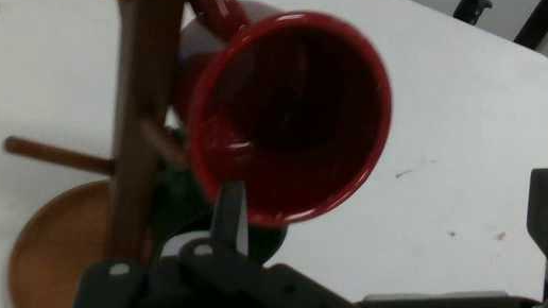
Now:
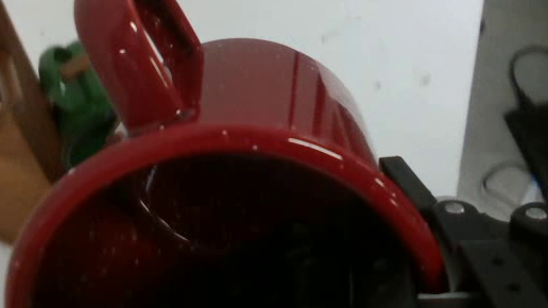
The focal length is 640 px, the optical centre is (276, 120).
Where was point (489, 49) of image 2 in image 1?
hidden
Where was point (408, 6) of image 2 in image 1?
[481, 157]
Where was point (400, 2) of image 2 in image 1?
[473, 151]
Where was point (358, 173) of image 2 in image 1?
moved
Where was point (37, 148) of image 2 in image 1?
[116, 235]
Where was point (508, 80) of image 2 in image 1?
hidden
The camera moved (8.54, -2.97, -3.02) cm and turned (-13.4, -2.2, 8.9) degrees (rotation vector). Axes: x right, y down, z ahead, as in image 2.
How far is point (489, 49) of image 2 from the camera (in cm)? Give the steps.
Match in image 1: hidden, so can't triangulate
Depth by eye ≈ 143.9 cm
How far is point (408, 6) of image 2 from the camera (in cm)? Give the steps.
Match in image 1: (481, 157)
Lens distortion: small
With the camera's turn undone = (481, 157) rotated by (13.4, 2.2, -8.9) degrees = (504, -29)
Disparity in x = 504 − 408 = 96 px
Pixels from centre = 504 − 276 = 228 px
Depth = (focal length × move right − pixels from centre × move ahead) ÷ disparity = (640 × 8.54 − 228 × (-3.02)) ÷ 96 = (5465.6 − (-688.56)) ÷ 96 = 6154.16 ÷ 96 = 64.1 cm
